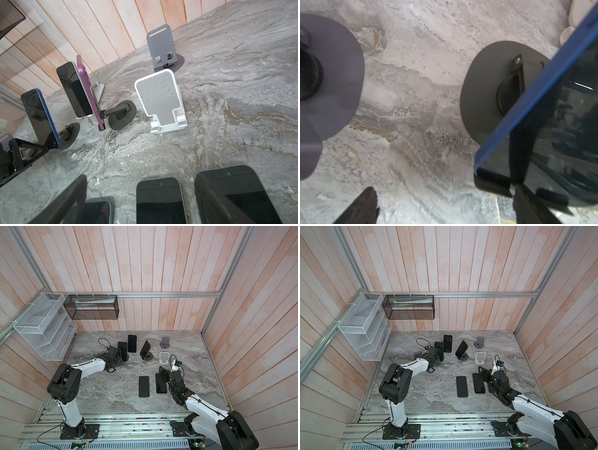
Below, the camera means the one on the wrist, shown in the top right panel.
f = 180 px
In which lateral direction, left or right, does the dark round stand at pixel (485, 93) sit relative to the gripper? Right
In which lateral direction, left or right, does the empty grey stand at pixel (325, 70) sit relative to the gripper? Left
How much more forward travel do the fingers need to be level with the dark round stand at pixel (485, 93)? 6.1 cm
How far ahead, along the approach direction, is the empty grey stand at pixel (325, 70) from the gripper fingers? 5.8 cm
